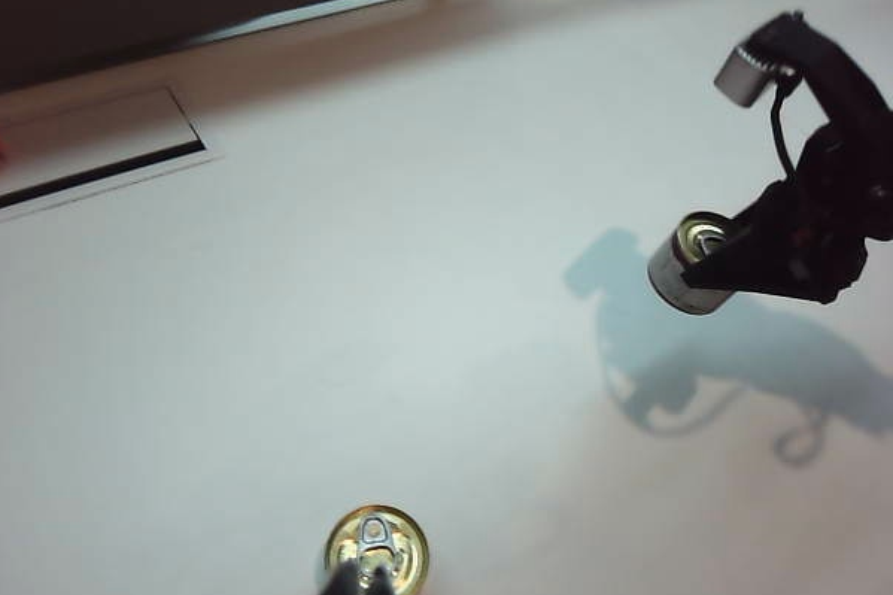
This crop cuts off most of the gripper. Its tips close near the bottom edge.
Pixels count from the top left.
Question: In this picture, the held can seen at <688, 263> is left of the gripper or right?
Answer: right

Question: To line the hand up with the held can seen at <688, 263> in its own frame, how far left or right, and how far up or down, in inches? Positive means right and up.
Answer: [6.2, -3.3]

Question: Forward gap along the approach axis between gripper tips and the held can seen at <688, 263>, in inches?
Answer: 11.9

